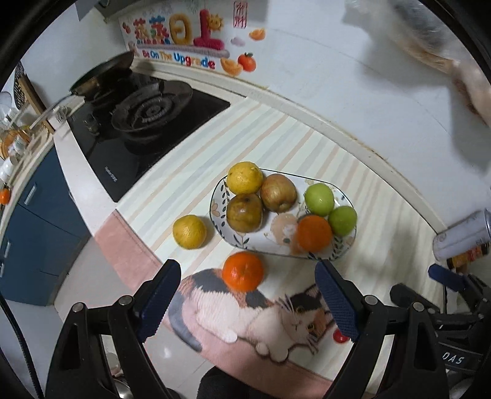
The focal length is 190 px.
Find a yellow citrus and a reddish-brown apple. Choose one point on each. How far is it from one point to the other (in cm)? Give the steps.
Yellow citrus: at (245, 178), depth ≈ 30.0 cm
Reddish-brown apple: at (278, 193), depth ≈ 30.0 cm
Difference across the image ≈ 5.9 cm
Depth difference = 30.0 − 30.0 = 0.0 cm
Straight-line distance = √(difference across the image² + depth difference²) = √(5.9² + 0.0²) = 5.9 cm
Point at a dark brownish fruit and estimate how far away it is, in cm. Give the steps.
Location: (245, 212)
Opposite edges: (244, 194), (245, 233)
Size in the image = √((245 − 244)² + (233 − 194)²) = 39 px
Physical size ≈ 6.1 cm
Depth = focal length × physical size ÷ size in the image = 190 × 6.1 ÷ 39 = 29.7 cm
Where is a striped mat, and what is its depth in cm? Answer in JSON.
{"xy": [376, 271], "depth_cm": 31.2}
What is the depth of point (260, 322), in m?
0.276
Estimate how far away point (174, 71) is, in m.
0.567
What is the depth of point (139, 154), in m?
0.397
